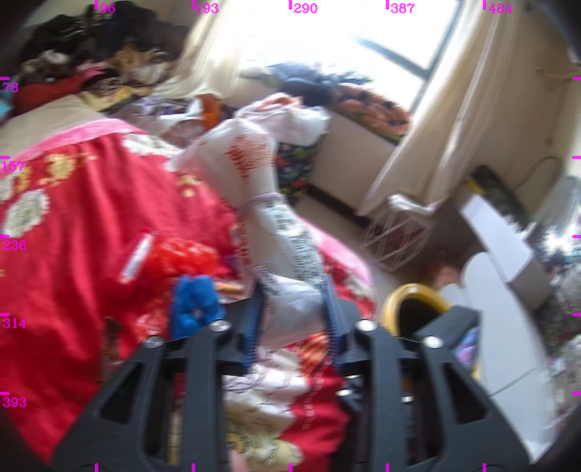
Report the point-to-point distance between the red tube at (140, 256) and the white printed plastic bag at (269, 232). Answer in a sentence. distance from the red tube at (140, 256) to the white printed plastic bag at (269, 232) is roughly 16.5cm
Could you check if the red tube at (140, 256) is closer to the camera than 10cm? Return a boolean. false
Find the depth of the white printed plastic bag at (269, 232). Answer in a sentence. Seen from the camera, the white printed plastic bag at (269, 232) lies at a depth of 11.3cm.
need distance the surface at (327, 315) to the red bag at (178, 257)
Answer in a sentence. A string stretched from the surface at (327, 315) to the red bag at (178, 257) would measure 16.1cm.
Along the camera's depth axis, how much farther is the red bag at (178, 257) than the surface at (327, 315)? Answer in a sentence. The difference in camera distance, the red bag at (178, 257) minus the surface at (327, 315), is 10.2cm.
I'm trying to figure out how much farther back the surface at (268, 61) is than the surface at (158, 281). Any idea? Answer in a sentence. The distance from the camera to the surface at (268, 61) exceeds that to the surface at (158, 281) by 127.6cm.
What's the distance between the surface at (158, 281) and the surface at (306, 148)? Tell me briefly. Straight-line distance, the surface at (158, 281) to the surface at (306, 148): 107.4cm.
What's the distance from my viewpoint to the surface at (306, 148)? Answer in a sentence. The distance from the camera to the surface at (306, 148) is 111.5cm.
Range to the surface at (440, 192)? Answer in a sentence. The distance from the camera to the surface at (440, 192) is 105.7cm.
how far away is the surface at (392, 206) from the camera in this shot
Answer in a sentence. Looking through the camera, the surface at (392, 206) is about 118.9cm away.
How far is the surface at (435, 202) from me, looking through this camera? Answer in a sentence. The distance between the lens and the surface at (435, 202) is 107.9cm.
